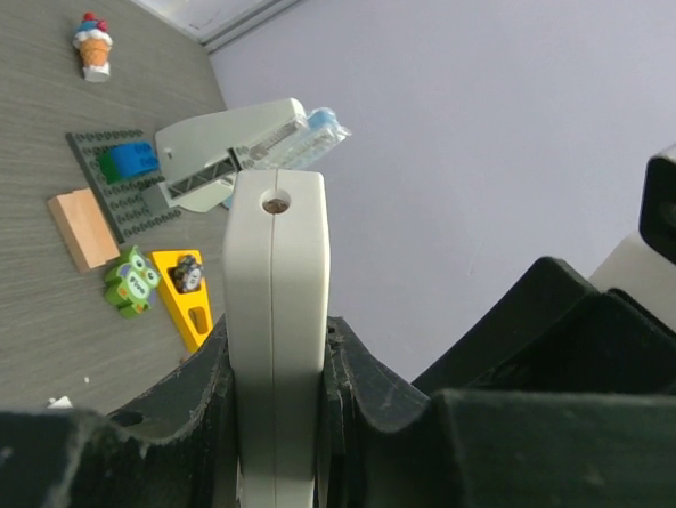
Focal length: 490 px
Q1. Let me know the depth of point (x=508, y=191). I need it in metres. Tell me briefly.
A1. From the lens, point (x=508, y=191) is about 0.845m away.

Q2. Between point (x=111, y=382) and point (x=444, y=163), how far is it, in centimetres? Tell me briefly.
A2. Point (x=444, y=163) and point (x=111, y=382) are 64.4cm apart.

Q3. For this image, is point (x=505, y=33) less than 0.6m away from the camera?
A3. No.

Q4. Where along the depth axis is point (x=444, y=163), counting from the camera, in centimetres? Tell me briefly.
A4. Measured from the camera, point (x=444, y=163) is 87.0cm away.

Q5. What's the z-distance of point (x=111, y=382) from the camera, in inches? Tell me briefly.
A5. Seen from the camera, point (x=111, y=382) lies at a depth of 17.3in.

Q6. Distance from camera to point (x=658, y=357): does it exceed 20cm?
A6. No.

